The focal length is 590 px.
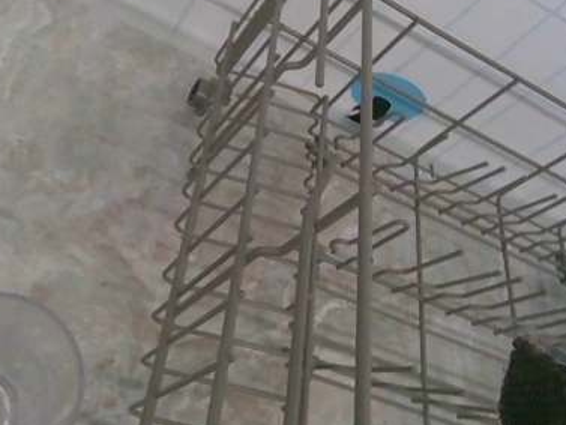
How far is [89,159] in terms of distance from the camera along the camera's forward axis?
1.434ft

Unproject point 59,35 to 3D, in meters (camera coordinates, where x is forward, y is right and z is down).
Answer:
(0.475, -0.190, -0.151)

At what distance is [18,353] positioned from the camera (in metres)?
0.33

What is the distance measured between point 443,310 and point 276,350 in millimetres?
203

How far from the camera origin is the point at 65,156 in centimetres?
42.7

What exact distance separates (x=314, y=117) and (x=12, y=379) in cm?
35.2

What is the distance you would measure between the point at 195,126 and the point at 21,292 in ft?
0.70

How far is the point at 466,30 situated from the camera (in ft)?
1.86

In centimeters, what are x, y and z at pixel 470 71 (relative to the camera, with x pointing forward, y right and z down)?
(60.9, 18.8, -14.3)

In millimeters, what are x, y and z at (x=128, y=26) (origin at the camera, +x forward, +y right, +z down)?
(523, -143, -172)

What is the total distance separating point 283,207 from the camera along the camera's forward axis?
519mm

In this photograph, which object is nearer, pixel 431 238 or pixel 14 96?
pixel 14 96

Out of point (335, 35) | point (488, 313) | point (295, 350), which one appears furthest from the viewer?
point (488, 313)

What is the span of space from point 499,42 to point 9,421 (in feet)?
1.71

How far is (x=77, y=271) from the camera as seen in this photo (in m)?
0.39

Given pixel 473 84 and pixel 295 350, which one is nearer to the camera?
pixel 295 350

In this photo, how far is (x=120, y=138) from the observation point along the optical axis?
1.515ft

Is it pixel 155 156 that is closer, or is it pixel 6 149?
pixel 6 149

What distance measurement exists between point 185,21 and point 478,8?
0.28 m

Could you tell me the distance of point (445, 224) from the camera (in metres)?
0.64

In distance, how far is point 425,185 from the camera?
656 millimetres

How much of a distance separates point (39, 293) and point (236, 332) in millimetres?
143

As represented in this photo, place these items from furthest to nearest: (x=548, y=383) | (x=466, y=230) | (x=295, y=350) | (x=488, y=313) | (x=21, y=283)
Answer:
1. (x=466, y=230)
2. (x=488, y=313)
3. (x=21, y=283)
4. (x=295, y=350)
5. (x=548, y=383)
